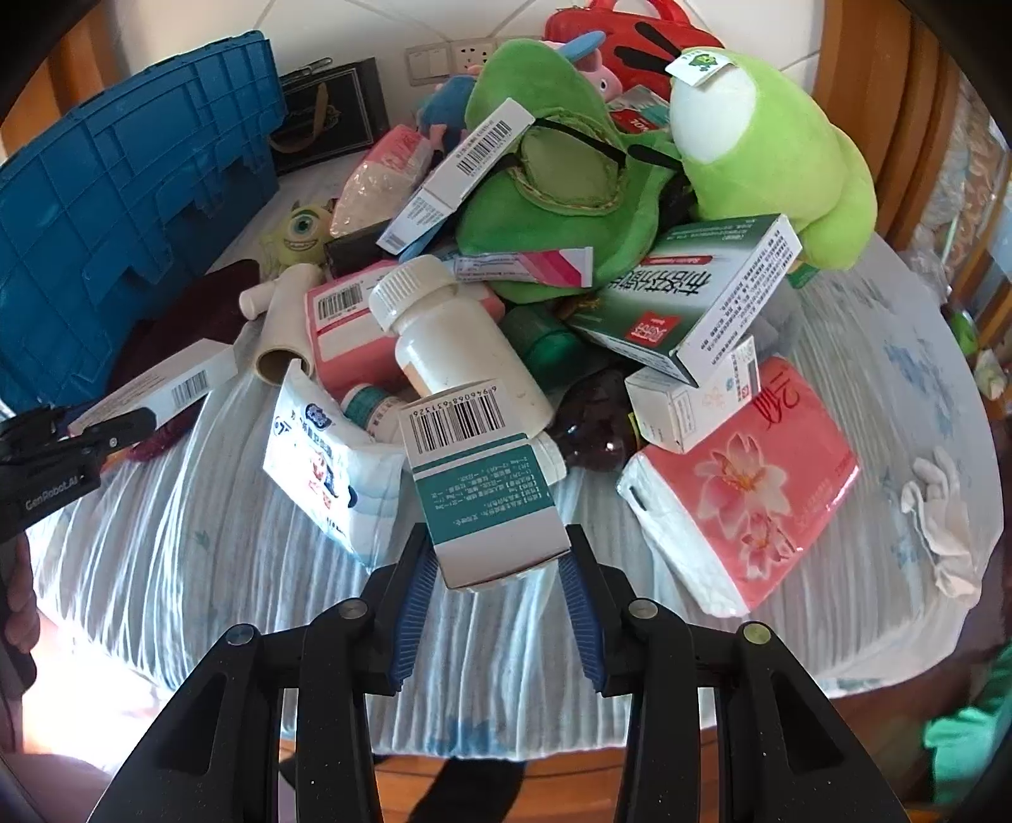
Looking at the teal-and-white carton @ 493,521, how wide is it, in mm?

34

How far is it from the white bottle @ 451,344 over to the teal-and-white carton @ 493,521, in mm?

97

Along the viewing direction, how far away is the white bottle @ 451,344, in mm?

171

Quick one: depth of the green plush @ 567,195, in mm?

210

